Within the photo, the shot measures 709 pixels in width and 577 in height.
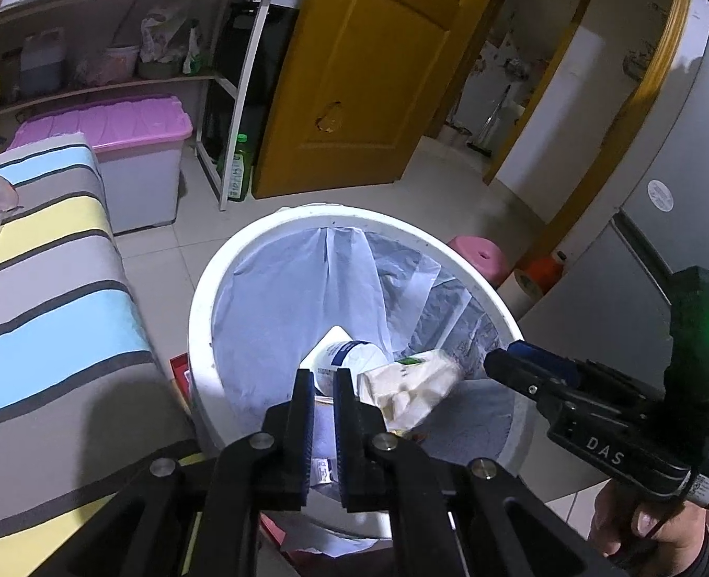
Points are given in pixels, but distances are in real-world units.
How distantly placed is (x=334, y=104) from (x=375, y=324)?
987mm

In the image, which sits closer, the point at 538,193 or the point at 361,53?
the point at 361,53

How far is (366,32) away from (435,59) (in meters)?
0.468

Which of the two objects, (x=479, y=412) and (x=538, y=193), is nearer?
(x=479, y=412)

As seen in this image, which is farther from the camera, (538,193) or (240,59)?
(538,193)

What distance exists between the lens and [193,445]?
118 millimetres

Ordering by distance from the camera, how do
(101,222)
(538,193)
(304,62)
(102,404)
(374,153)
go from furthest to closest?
1. (538,193)
2. (374,153)
3. (304,62)
4. (101,222)
5. (102,404)

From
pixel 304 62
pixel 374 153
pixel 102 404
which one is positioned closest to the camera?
pixel 102 404

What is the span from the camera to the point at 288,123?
37.53 inches

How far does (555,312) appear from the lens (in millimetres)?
598

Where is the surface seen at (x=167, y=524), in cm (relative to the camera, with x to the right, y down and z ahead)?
(-3.6, 4.8, 4.3)

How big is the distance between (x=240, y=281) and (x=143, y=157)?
686 millimetres

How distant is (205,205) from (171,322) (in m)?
0.480

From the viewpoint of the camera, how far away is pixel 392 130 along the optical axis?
1345 mm

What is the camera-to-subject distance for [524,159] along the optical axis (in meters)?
2.262

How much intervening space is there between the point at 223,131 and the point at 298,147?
30.5 centimetres

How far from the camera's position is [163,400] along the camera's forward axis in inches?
4.84

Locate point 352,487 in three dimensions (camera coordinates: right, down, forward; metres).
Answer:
(0.000, 0.046, 0.064)

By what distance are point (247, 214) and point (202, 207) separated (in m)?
0.161

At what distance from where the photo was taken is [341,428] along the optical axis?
0.086 m

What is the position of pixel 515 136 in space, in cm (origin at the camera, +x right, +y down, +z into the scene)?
(136.3, -124.6, 222.3)

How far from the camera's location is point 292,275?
0.245m

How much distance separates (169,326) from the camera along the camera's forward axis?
26.24 inches
